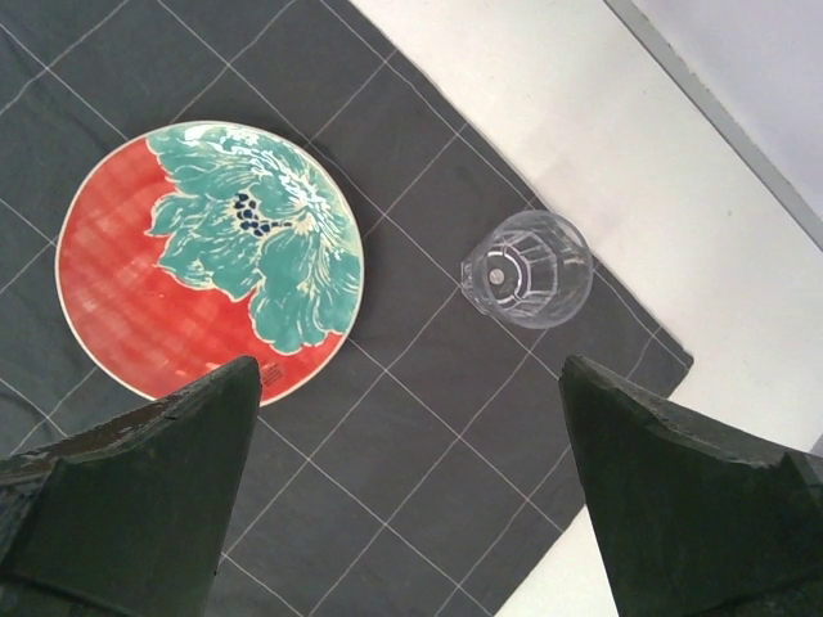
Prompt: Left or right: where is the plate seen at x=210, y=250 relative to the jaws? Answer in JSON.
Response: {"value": "left"}

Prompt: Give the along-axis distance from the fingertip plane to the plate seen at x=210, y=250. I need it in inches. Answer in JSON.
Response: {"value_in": 7.8}

